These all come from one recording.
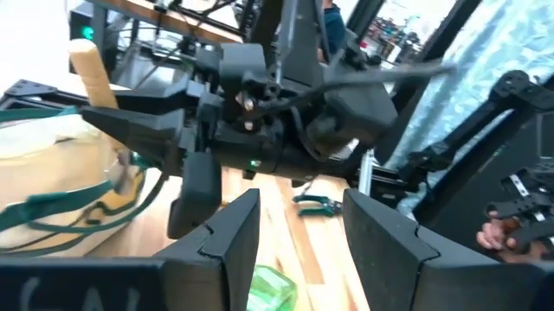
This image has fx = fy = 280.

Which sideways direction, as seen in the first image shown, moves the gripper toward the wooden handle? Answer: Left
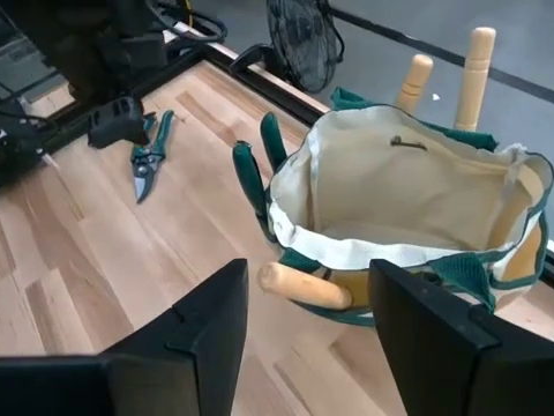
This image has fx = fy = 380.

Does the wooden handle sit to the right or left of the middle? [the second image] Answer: Right
